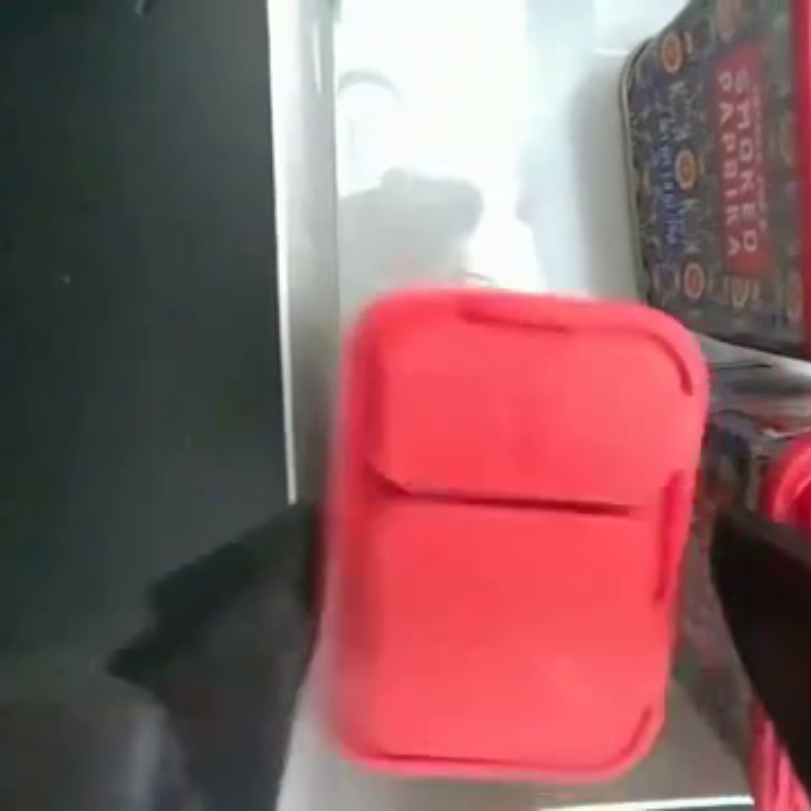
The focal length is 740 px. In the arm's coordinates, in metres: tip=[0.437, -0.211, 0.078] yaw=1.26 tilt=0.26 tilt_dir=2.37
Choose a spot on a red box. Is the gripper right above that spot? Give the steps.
Red box: at (503, 530)
Where the gripper would land: (518, 535)
Gap right in the picture ≈ -0.005 m
Gap up in the picture ≈ 0.005 m
Picture right, in the arm's axes = (cos(yaw), sin(yaw)) = (cos(1.26), sin(1.26)) = (0.306, 0.952)
Picture up, in the arm's axes = (-sin(yaw), cos(yaw)) = (-0.952, 0.306)
Move = gap right * picture right + gap up * picture up = -0.005 * (0.306, 0.952) + 0.005 * (-0.952, 0.306) = (-0.006, -0.003) m
Target = tip + move = (0.437, -0.211) + (-0.006, -0.003) = (0.431, -0.214) m
Length of the move = sqrt((-0.006)^2 + (-0.003)^2) = 0.007 m
Lined up (within 0.02 m)? 0.007 < 0.02, so yes
